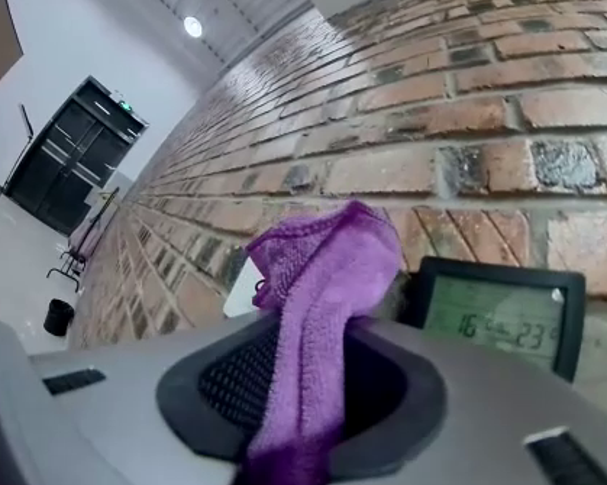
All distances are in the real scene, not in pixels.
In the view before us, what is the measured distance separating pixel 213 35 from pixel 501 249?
20.958 ft

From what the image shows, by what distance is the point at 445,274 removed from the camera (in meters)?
0.109

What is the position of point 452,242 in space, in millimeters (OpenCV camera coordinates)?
(93, 3, 123)

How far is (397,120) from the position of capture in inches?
7.61

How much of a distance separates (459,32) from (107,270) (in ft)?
5.048

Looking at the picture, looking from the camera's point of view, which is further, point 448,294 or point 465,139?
point 465,139

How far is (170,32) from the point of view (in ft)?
11.483

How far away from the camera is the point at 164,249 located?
1.462 feet

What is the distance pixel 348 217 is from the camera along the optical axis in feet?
0.332

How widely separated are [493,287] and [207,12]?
6279mm

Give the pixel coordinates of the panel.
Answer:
(496,322)

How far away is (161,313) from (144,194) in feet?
4.328

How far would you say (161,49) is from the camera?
3.640 metres

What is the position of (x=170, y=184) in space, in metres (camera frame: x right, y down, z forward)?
(-0.534, -0.215, 0.772)

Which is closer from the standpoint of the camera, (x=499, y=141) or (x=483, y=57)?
(x=499, y=141)

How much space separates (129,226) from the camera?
3.389 feet

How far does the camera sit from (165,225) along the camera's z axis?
0.533 meters

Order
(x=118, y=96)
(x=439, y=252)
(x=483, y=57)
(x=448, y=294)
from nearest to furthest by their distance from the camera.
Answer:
(x=448, y=294) < (x=439, y=252) < (x=483, y=57) < (x=118, y=96)

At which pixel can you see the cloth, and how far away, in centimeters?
(316,300), 9.9 centimeters
